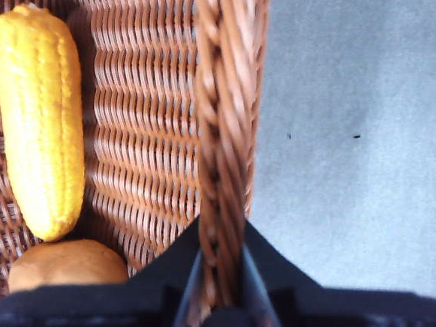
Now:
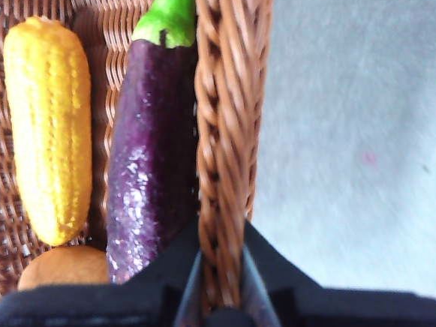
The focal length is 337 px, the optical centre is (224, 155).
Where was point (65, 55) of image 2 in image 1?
moved
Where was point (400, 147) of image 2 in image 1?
[268, 119]
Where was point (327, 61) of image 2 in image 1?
hidden
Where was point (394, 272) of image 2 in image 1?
[270, 224]
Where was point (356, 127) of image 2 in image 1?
hidden
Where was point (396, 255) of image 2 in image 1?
[271, 210]
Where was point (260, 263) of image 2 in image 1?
on the gripper
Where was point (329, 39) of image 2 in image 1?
hidden
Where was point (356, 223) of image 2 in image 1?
hidden
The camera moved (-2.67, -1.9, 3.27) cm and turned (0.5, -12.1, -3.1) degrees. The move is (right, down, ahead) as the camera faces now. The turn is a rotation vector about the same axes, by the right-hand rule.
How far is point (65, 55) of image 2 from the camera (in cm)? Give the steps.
Match in image 1: it moved, so can't triangulate
Estimated depth ≈ 18.3 cm
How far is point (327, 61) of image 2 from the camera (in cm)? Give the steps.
Match in image 1: hidden, so can't triangulate
Estimated depth ≈ 26.1 cm
